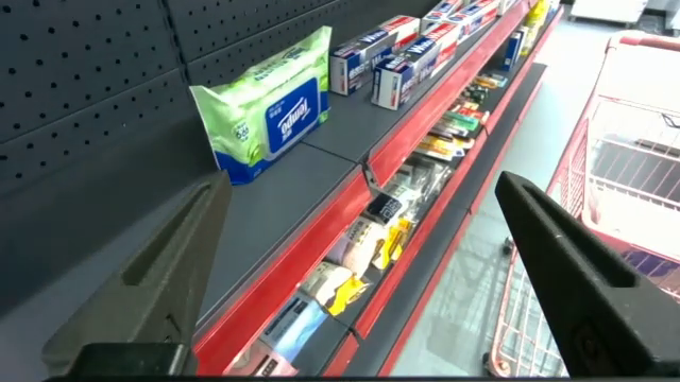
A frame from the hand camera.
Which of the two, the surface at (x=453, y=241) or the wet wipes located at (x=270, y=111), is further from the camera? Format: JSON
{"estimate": "surface at (x=453, y=241)"}
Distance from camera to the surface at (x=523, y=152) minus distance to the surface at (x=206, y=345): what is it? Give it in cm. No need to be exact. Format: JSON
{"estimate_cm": 160}
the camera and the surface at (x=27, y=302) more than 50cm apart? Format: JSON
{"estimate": false}
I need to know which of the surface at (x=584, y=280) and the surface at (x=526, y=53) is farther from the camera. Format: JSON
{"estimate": "surface at (x=526, y=53)"}
